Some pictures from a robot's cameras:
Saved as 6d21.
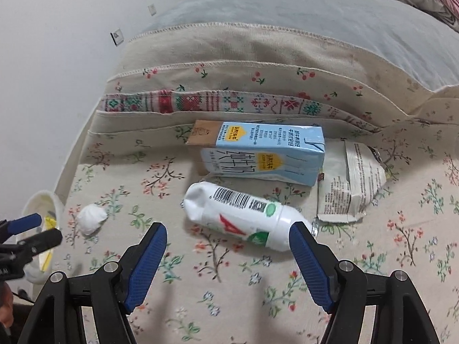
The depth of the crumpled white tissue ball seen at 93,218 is 20 cm.
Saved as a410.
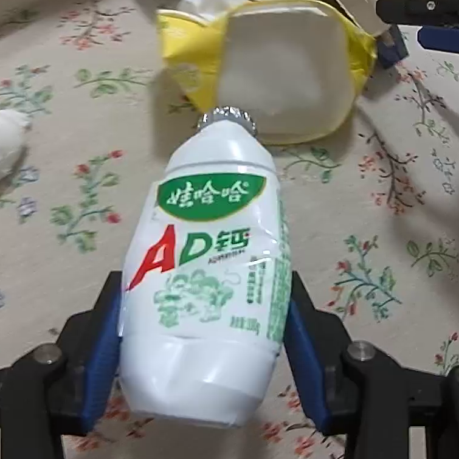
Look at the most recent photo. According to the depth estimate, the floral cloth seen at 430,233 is 19 cm from the camera.
